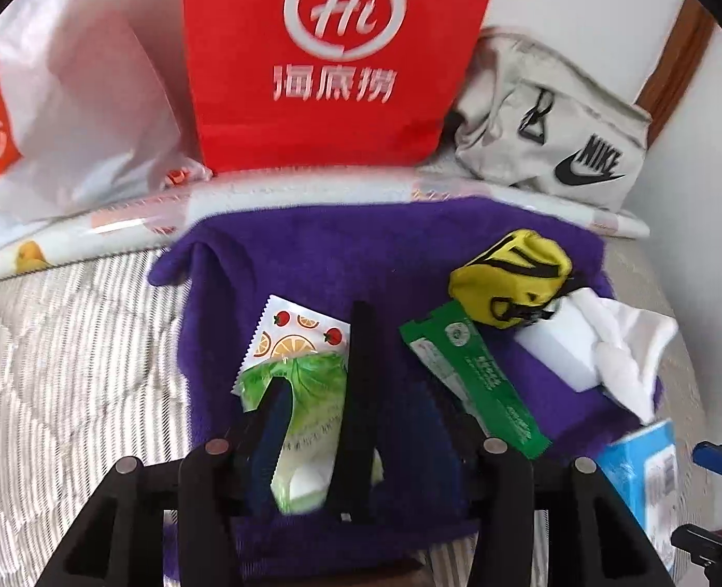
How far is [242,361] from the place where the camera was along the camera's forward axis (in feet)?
0.565

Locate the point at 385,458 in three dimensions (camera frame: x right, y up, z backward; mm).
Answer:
(14, -92, -161)

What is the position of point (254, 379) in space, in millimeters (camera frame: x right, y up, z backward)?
(-52, -41, -145)

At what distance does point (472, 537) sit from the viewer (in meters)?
0.146

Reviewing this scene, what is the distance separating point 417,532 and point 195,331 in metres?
0.150

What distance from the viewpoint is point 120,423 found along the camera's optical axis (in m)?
0.142

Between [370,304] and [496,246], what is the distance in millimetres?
124

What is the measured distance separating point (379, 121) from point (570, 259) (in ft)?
0.699

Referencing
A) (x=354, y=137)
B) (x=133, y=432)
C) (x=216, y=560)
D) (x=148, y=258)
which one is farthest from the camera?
(x=354, y=137)

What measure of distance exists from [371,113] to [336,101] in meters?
0.034

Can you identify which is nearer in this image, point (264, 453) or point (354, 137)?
point (264, 453)

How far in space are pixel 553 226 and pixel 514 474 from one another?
0.870 ft

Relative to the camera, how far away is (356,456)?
0.131 meters

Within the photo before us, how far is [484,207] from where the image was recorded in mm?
234

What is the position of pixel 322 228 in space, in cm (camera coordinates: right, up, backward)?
(-2.6, 4.3, -20.9)

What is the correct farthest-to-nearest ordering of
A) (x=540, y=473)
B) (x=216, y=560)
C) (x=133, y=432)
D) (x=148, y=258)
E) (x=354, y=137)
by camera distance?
(x=354, y=137)
(x=148, y=258)
(x=133, y=432)
(x=540, y=473)
(x=216, y=560)

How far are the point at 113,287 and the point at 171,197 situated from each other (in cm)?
8.1

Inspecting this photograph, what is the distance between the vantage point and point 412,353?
0.651 ft

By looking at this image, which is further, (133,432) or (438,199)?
(438,199)

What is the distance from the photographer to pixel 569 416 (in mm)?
194

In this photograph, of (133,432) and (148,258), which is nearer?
(133,432)

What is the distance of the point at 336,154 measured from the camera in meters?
0.268

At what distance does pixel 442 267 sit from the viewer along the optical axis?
23.8 centimetres
